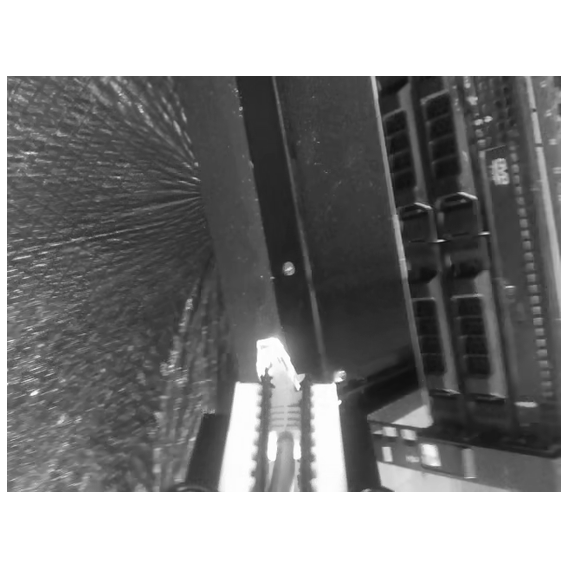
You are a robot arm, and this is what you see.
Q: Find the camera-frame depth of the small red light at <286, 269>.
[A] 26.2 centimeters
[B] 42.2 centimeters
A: [B]
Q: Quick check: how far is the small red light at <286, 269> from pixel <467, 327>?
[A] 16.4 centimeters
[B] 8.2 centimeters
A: [A]
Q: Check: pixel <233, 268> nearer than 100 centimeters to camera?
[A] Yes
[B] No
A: [A]
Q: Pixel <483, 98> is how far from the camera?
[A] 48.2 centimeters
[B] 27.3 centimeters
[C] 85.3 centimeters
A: [B]
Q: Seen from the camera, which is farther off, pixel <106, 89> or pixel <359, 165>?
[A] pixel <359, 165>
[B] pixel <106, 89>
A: [A]
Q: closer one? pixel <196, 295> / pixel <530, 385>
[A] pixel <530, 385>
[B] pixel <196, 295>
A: [A]
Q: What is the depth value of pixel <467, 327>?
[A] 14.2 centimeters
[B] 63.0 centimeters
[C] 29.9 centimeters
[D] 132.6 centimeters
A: [C]
